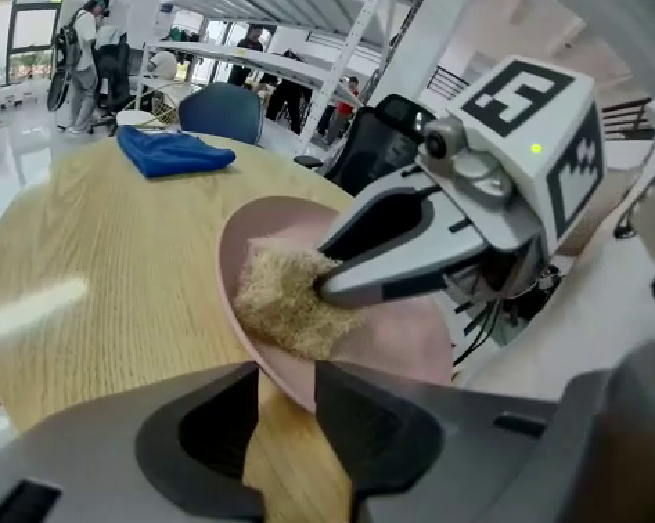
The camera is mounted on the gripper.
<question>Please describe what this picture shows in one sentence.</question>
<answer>A gripper marked with black-and-white square patterns holds a rough, tan object against a pink dish above a wooden table, while a blue cloth lies nearby and people and chairs appear in the background.</answer>
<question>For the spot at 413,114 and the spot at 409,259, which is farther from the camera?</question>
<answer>spot at 413,114</answer>
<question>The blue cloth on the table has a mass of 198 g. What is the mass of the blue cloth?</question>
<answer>198 g</answer>
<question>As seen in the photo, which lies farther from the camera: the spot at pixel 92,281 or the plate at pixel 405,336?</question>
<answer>plate</answer>
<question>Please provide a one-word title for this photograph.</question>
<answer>Robotics</answer>
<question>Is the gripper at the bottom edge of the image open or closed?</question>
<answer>The gripper is open.</answer>
